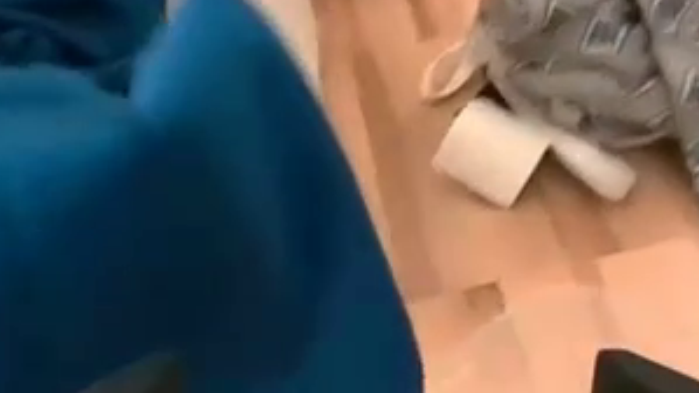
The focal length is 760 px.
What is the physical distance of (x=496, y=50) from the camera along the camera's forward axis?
0.390 meters

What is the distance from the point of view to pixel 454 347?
1.070 ft

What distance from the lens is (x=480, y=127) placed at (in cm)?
37.4

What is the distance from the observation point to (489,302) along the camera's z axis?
337mm

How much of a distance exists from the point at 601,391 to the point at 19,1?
366 millimetres

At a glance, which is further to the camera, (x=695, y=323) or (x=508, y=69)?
(x=508, y=69)

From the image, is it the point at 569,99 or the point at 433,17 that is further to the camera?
the point at 433,17

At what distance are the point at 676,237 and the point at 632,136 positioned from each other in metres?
0.054

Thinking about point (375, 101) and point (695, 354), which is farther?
point (375, 101)

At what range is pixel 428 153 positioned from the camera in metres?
0.406

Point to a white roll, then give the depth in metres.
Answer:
(492, 153), 0.370 metres

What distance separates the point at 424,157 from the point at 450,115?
0.105ft

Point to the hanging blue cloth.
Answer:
(270, 286)

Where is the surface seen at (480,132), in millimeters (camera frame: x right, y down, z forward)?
(63, -31, 374)

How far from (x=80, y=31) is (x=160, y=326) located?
11.70 inches

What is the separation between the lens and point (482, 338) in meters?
0.327

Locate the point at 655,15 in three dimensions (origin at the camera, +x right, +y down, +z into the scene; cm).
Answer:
(13.1, -7.7, 33.4)

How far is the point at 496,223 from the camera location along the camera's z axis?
14.43 inches

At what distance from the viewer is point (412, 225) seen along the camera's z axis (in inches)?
14.81
